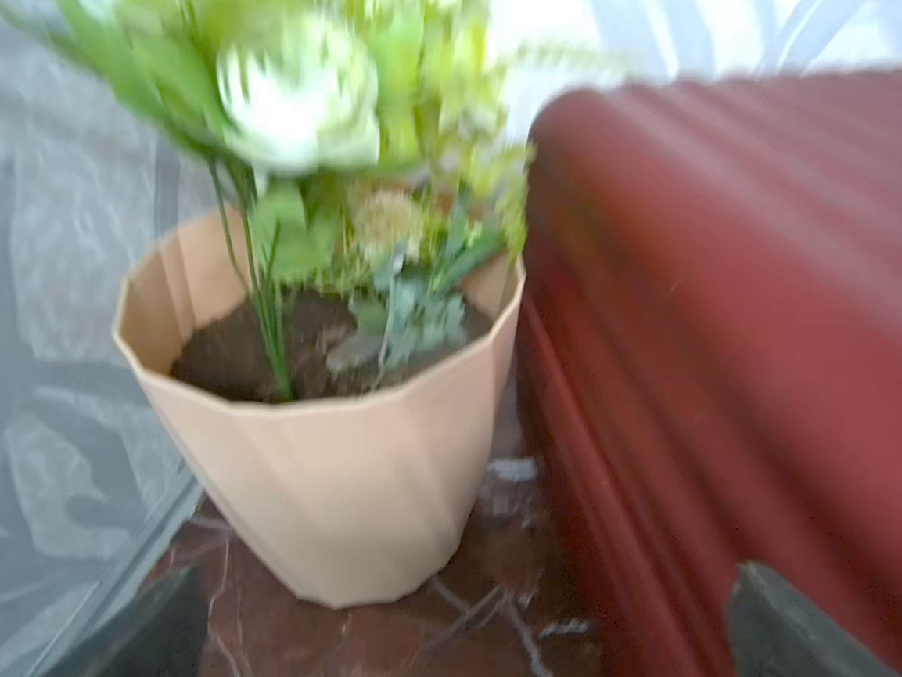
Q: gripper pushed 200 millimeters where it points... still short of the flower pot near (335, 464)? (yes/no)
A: no
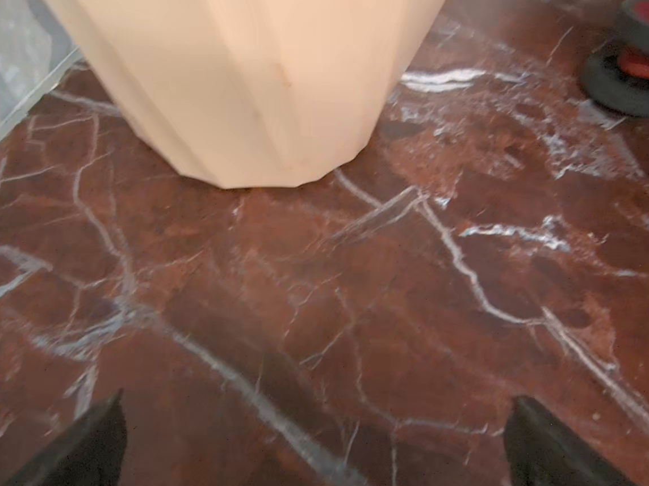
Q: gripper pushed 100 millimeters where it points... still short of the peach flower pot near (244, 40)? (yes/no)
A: no
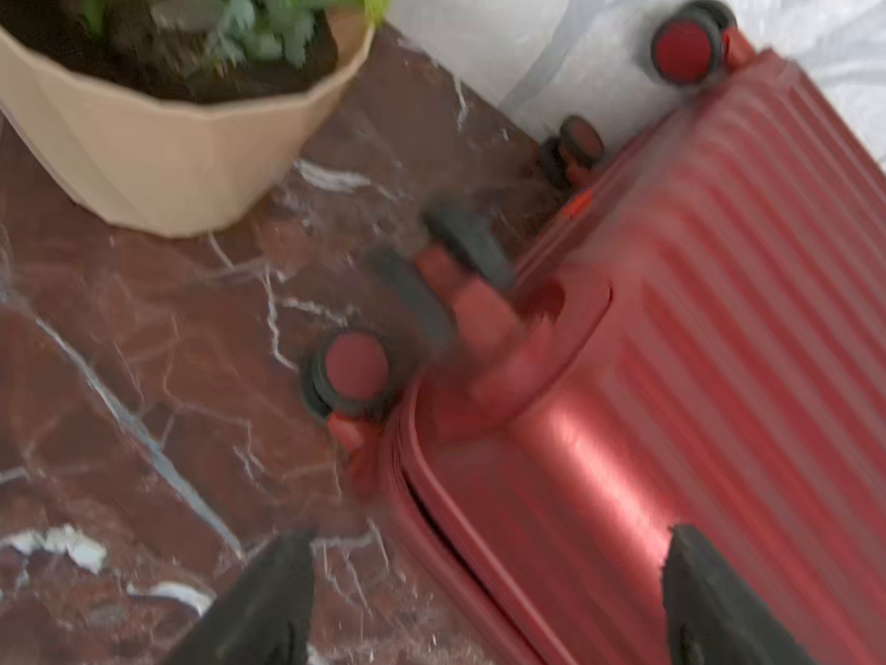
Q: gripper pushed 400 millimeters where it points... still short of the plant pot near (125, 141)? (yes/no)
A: no
